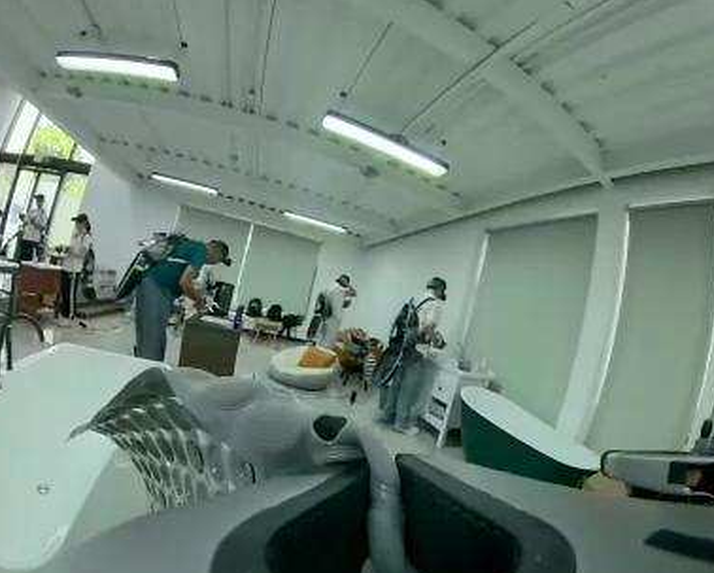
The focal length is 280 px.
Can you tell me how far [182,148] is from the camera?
378.5 centimetres

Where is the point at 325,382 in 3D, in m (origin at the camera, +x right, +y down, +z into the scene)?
(-0.416, 1.247, 3.556)

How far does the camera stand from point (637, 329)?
174.0 cm

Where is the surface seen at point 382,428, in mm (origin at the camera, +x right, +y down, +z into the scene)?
(255, 1475, 2729)

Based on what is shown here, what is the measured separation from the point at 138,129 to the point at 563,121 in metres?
4.852

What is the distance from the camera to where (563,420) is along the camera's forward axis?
197.7cm

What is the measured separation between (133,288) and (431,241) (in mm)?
3941

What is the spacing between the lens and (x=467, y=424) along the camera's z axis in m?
2.037

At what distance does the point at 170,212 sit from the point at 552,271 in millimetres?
5828

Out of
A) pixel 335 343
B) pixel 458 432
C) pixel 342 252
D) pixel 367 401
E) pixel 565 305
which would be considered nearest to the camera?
pixel 565 305

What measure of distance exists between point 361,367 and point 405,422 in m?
1.545

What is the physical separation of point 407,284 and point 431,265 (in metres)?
0.622

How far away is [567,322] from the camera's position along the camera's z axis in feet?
7.509

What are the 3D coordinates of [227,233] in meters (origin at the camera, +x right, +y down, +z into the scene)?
(-2.296, -0.966, 4.884)

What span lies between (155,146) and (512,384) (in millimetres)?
5818

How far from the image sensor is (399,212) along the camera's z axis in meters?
4.936

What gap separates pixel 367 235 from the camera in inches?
216.94

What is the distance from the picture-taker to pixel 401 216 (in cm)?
508.0

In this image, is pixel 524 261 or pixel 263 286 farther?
pixel 263 286

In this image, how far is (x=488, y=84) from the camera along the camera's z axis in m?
1.755

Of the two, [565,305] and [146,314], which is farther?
[565,305]

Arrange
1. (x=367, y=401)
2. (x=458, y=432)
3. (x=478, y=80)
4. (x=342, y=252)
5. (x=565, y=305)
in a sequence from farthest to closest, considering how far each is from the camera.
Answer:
(x=342, y=252)
(x=367, y=401)
(x=458, y=432)
(x=565, y=305)
(x=478, y=80)

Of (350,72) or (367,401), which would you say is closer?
(350,72)
